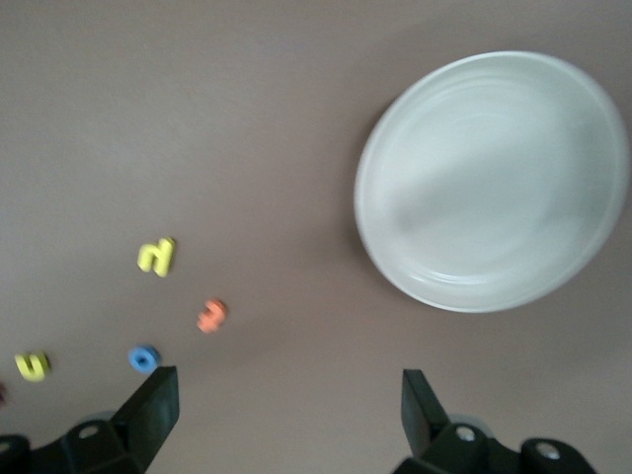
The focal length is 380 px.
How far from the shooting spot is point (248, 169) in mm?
307

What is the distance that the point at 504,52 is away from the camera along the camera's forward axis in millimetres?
255

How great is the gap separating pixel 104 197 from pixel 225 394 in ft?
0.714

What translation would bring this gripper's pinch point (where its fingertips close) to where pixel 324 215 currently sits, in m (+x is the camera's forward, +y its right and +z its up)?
(0.154, 0.016, 0.079)

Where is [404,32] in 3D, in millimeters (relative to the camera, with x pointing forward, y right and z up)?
(272, 62, 148)

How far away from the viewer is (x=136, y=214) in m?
0.321

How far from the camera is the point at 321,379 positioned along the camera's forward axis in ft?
1.215

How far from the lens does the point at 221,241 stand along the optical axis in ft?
1.073

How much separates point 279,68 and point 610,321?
36.0cm

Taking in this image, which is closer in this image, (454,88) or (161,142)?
(454,88)

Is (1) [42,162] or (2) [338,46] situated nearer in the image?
(2) [338,46]

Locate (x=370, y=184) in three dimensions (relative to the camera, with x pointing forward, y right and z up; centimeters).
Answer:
(28.9, 4.0, 4.1)

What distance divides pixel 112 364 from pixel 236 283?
156 mm

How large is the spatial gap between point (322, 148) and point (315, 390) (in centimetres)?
23.2

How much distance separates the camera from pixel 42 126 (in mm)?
299

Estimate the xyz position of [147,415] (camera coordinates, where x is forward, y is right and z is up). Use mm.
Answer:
(122, -55, -57)

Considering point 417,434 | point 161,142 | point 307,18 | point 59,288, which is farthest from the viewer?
point 59,288

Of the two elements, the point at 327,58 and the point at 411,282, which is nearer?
the point at 327,58

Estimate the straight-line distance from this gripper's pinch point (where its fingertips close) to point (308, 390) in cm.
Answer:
22.9

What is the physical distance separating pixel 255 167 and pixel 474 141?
171 millimetres

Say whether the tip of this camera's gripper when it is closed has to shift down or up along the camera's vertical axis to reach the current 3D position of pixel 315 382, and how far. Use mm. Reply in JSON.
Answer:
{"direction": "down", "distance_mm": 81}

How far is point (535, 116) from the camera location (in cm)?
28.2

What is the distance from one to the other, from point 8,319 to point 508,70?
475 millimetres

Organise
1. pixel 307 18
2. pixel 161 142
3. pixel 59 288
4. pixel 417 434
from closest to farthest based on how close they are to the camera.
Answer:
pixel 417 434, pixel 307 18, pixel 161 142, pixel 59 288

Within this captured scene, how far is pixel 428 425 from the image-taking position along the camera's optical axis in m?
0.114

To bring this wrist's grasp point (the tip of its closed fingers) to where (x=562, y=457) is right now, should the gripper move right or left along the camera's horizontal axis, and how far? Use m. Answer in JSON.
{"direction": "right", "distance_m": 0.070}

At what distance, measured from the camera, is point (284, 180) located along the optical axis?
309mm
